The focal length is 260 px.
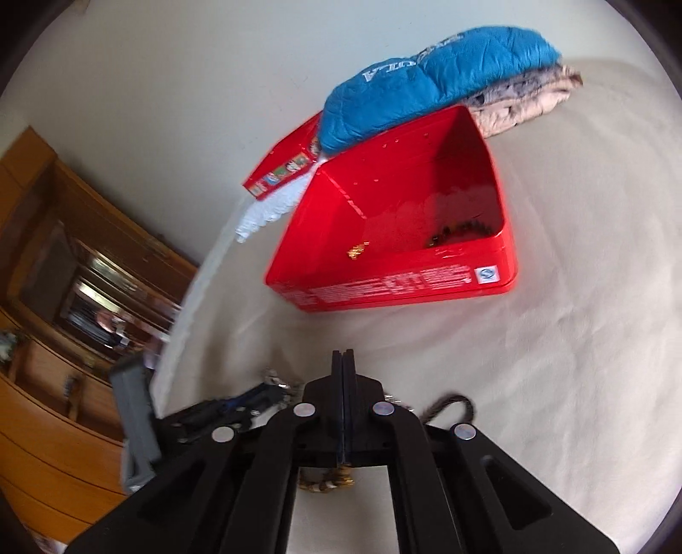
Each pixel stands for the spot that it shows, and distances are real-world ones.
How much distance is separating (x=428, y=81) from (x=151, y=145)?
1.106m

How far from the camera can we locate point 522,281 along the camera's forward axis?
172 mm

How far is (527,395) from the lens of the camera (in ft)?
0.430

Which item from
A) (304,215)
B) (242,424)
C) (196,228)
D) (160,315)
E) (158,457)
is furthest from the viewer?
(160,315)

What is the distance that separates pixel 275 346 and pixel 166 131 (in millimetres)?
1003

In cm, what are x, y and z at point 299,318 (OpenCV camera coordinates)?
(-5.0, 3.4, 32.0)

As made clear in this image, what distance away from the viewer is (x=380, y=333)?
0.776ft

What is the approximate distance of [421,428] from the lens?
7.0 centimetres

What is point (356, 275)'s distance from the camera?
215 millimetres

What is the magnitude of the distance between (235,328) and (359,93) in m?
0.474

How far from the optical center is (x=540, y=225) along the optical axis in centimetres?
17.9

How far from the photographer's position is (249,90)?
22.82 inches

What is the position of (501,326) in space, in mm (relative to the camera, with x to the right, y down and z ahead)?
(120, 27, 168)

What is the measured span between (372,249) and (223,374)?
29.2cm

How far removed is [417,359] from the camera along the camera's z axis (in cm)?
20.0

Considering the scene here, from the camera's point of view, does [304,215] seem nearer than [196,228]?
Yes

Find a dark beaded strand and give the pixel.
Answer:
(460, 230)

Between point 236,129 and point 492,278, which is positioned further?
point 236,129

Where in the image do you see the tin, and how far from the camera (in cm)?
(383, 294), 23.0 cm
